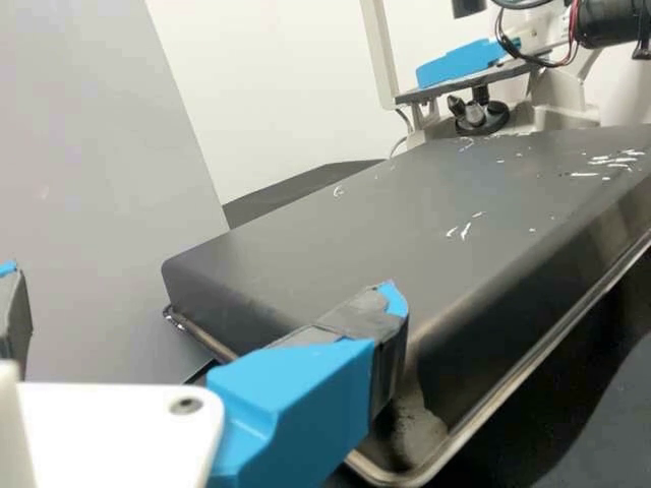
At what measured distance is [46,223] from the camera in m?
0.358

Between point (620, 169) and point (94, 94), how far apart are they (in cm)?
40.0

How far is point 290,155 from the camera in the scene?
1.437 metres

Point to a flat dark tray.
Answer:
(427, 264)

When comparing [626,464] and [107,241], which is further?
[107,241]

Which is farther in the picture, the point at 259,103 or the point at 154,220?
the point at 259,103

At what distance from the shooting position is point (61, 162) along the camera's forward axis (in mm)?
366

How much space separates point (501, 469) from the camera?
249 millimetres

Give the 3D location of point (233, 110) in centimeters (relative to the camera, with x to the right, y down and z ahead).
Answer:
(-25.7, -38.9, 130.9)

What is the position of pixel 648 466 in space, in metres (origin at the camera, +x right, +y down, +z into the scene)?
(0.161, 0.109, 0.228)

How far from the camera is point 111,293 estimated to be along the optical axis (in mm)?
396

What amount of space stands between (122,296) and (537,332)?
334 millimetres

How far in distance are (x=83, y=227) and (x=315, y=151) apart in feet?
3.728

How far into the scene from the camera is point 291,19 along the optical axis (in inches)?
52.02

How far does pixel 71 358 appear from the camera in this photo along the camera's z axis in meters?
0.375

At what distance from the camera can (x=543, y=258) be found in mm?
224

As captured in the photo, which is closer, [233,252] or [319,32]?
[233,252]

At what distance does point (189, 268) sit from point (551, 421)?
10.29 inches
